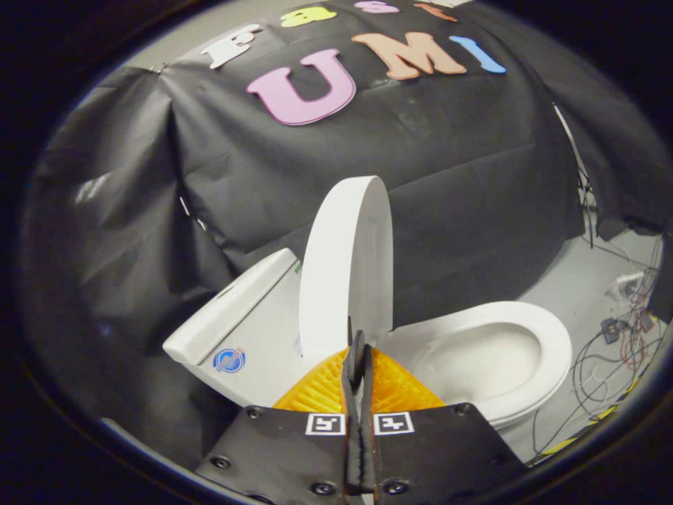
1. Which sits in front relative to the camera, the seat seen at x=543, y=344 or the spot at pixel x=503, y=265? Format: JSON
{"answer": "seat seen at x=543, y=344"}
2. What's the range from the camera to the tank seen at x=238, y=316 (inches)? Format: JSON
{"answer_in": 11.7}
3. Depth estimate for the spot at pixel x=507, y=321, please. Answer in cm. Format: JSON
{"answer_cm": 32.0}
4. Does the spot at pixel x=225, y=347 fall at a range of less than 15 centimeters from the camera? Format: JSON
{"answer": false}
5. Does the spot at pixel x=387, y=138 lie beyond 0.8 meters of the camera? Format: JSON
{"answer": false}
